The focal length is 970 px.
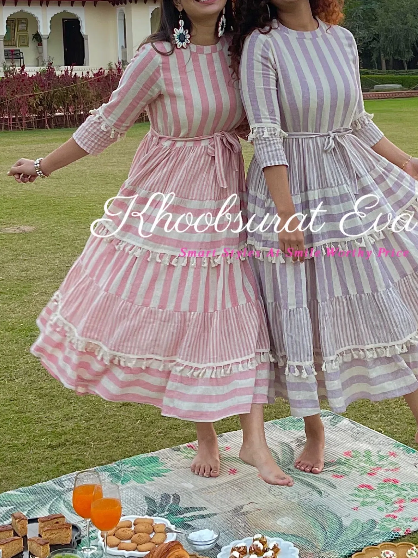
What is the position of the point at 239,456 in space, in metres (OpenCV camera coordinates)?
(0.12, 0.66, 3.70)

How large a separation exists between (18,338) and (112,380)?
2.17 meters

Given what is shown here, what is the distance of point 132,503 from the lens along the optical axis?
334 cm

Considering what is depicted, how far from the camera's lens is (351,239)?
3195 millimetres

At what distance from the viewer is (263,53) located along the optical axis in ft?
10.2

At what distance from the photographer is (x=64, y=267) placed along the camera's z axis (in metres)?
7.12

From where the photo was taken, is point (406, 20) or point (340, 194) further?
point (406, 20)

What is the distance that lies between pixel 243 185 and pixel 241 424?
0.98m

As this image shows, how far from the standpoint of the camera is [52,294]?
6.33 metres

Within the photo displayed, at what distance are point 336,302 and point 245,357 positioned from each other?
1.15 ft

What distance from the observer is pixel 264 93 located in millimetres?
3094

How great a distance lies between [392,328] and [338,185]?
20.2 inches

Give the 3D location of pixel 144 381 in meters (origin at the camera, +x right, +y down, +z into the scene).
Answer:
(-0.21, 0.34, 3.26)

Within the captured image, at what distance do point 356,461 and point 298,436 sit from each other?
13.3 inches

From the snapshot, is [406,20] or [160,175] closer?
[160,175]

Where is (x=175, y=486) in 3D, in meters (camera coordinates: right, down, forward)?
(-0.12, 0.73, 3.48)

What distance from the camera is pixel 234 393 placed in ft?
10.2

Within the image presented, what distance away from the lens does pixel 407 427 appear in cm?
403

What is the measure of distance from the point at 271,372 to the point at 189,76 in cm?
104

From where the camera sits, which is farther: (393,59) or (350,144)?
(393,59)

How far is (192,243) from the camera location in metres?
3.26
